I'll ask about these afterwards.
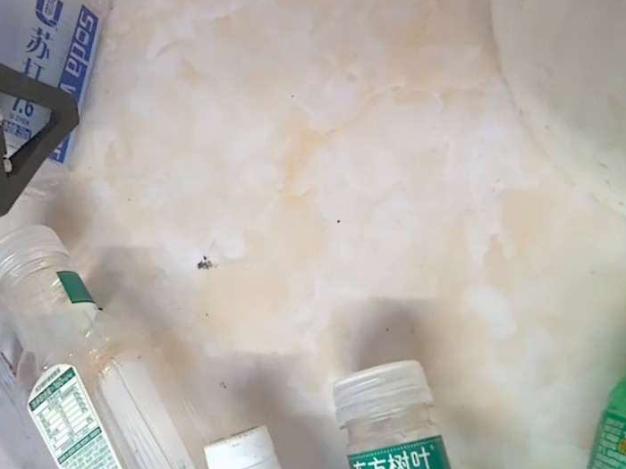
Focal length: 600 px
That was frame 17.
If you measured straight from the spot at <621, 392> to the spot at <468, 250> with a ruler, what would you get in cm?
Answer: 8.2
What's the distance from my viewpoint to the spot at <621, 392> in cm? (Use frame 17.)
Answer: 22.7
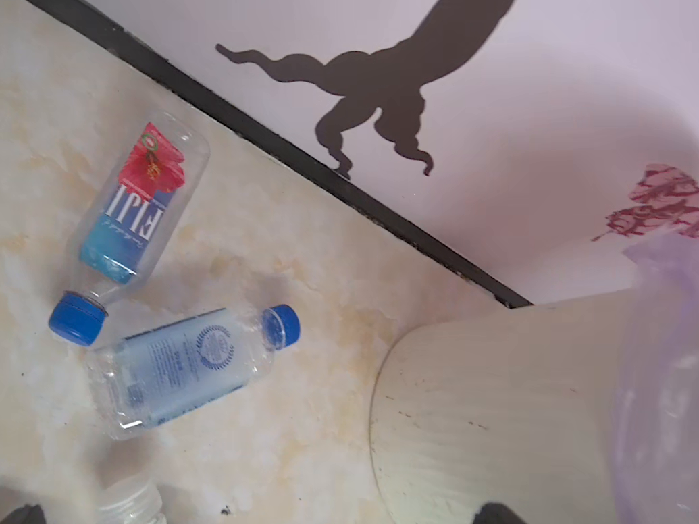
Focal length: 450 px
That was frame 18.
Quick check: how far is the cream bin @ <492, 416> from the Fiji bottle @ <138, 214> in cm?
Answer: 29.2
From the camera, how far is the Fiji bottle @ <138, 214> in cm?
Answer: 27.6
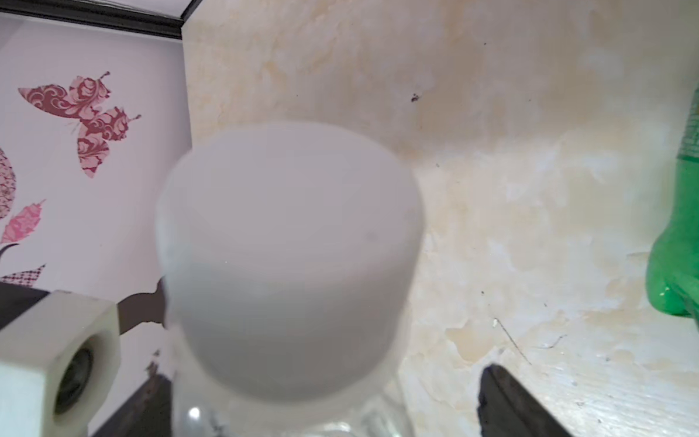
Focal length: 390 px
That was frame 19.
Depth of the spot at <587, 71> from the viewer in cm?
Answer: 24.5
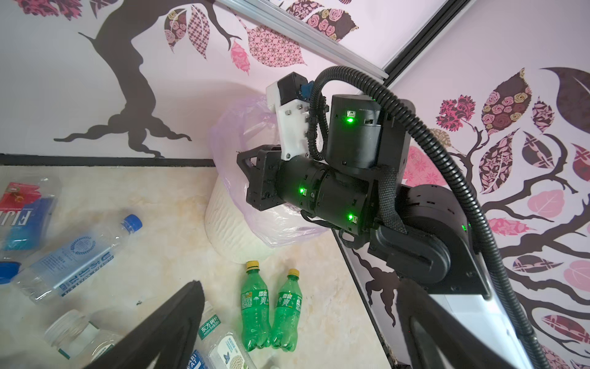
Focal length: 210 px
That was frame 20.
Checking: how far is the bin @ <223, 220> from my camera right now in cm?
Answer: 41.7
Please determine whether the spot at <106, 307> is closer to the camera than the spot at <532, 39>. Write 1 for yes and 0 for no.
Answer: 1
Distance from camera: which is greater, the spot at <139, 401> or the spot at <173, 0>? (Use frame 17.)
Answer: spot at <173, 0>
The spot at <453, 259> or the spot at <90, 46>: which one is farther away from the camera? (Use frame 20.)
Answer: spot at <90, 46>
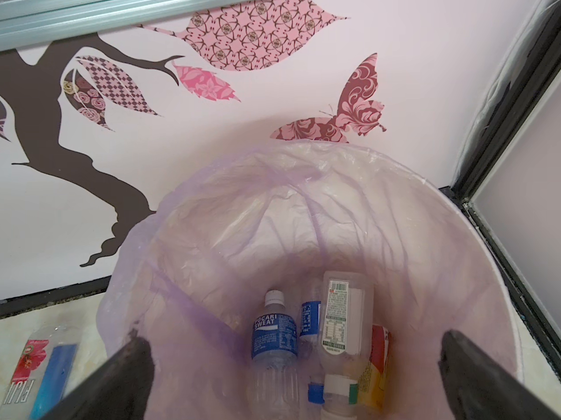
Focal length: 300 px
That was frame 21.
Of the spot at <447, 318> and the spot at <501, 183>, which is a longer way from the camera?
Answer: spot at <501, 183>
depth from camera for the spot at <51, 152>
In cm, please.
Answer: 37.3
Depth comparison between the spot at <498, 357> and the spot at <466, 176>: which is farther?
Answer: spot at <466, 176>
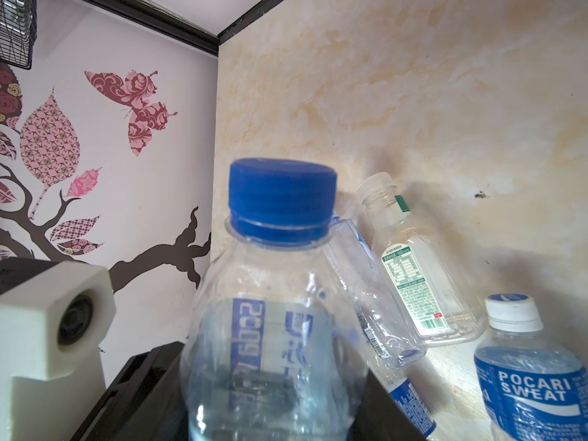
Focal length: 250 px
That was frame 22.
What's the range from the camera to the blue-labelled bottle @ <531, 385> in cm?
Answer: 19.6
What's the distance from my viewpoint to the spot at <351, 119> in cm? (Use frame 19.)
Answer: 40.4
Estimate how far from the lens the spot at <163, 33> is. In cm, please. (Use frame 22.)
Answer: 52.6
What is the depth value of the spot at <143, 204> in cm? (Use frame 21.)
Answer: 48.4
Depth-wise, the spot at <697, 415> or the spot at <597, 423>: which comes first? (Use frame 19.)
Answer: spot at <697, 415>
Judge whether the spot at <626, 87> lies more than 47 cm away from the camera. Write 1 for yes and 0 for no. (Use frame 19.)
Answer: 0
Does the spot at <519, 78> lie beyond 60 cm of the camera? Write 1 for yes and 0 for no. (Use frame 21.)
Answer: 0
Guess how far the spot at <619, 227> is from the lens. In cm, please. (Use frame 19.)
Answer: 24.8
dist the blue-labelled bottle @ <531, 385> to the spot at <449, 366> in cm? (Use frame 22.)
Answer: 9.7
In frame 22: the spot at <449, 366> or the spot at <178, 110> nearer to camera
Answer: spot at <449, 366>
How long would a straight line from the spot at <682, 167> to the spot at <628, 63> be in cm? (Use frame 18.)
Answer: 14.8
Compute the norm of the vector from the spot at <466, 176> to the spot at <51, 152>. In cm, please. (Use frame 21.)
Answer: 67.8
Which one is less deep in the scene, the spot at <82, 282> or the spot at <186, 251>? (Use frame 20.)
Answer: spot at <82, 282>
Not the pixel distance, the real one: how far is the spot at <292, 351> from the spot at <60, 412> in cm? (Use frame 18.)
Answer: 19.8
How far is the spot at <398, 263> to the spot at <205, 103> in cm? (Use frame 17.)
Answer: 12.9
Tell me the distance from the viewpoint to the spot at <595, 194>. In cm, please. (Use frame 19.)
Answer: 25.3
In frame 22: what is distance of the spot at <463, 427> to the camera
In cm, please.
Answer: 28.0
